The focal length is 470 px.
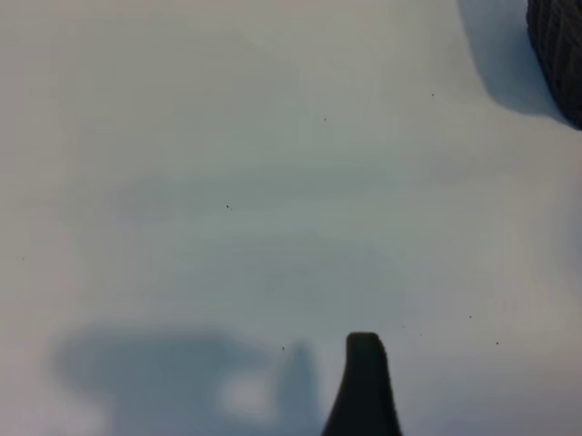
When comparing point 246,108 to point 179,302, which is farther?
point 246,108

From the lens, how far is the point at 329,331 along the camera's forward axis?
0.893ft

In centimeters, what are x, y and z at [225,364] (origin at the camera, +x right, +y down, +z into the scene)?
(-4.0, 8.9, 26.4)

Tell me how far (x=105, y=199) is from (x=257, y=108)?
12.6cm

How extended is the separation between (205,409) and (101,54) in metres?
0.287

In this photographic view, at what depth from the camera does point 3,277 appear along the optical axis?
0.954ft

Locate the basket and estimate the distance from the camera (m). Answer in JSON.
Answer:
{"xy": [556, 54], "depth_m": 0.323}

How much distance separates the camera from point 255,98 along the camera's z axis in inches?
14.06

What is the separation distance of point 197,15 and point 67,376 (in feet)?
0.970

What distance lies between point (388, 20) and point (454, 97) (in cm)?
9.4

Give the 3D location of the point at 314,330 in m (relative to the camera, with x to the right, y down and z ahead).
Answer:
(0.010, 0.072, 0.273)

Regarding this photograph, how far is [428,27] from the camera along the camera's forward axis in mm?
389

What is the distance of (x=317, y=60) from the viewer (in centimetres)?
37.4

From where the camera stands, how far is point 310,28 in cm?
39.2

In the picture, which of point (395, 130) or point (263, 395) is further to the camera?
point (395, 130)

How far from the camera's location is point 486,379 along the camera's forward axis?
25.9 cm

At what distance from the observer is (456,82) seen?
0.361 meters
